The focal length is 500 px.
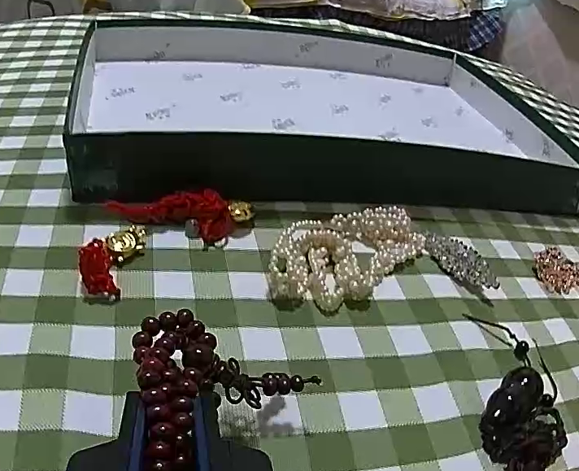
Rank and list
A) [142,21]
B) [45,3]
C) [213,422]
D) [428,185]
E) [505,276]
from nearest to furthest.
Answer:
[213,422] → [505,276] → [428,185] → [142,21] → [45,3]

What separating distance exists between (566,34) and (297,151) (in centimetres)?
180.4

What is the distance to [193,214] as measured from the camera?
0.210 metres

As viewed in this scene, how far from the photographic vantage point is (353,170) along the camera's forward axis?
240mm

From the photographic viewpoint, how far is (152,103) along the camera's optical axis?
0.306 metres

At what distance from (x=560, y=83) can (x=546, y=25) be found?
214mm

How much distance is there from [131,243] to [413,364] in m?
0.119

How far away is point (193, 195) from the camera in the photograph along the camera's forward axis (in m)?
0.213

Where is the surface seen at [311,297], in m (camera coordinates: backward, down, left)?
(-0.194, 0.024, -0.009)

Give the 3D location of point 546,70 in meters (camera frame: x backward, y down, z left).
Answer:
(-1.632, -0.619, -0.992)

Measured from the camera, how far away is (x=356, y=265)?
0.204 meters

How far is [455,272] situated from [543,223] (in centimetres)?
11.4

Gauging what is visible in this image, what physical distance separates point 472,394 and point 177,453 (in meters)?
0.118

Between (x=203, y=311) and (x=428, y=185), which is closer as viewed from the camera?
(x=203, y=311)

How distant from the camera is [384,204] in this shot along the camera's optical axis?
26.2cm

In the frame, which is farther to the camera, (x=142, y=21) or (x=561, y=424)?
(x=142, y=21)

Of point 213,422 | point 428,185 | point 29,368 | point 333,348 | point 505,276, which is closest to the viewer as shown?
point 213,422

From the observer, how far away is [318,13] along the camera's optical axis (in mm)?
766

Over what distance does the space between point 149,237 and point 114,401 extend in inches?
3.23

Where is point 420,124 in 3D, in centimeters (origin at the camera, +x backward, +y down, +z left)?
(-36.4, -8.3, -10.1)

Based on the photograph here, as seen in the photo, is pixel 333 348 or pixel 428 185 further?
pixel 428 185

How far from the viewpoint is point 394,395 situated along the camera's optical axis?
16.5cm

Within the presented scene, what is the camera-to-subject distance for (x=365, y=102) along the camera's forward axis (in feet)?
1.229
